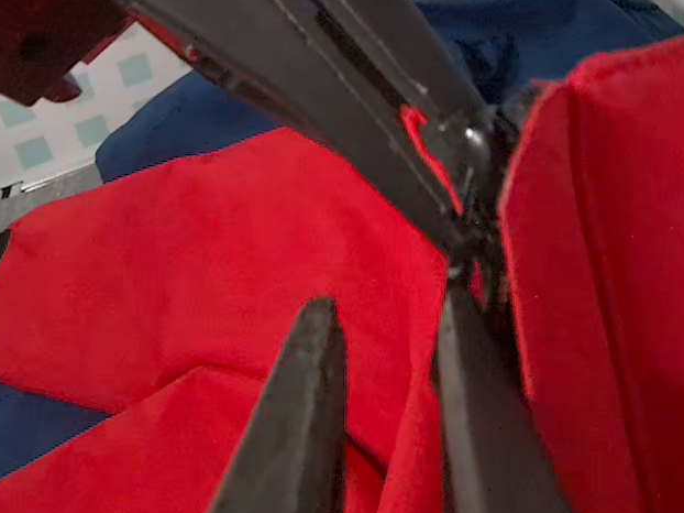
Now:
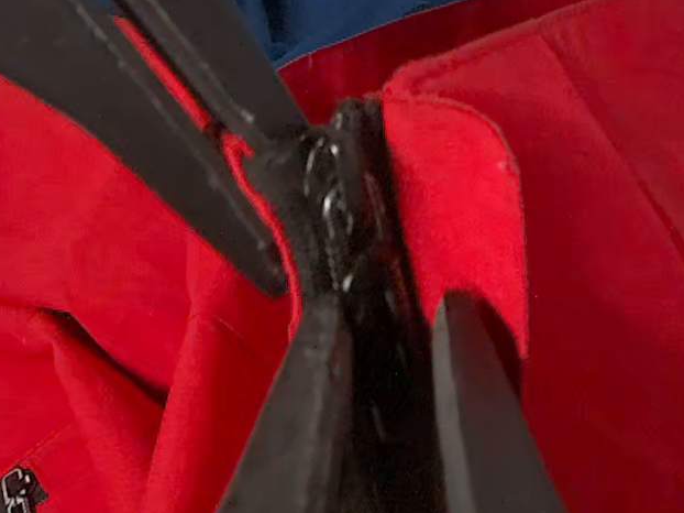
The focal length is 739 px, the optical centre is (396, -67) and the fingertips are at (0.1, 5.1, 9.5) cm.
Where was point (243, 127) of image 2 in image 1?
[418, 98]
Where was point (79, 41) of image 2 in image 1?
[275, 23]
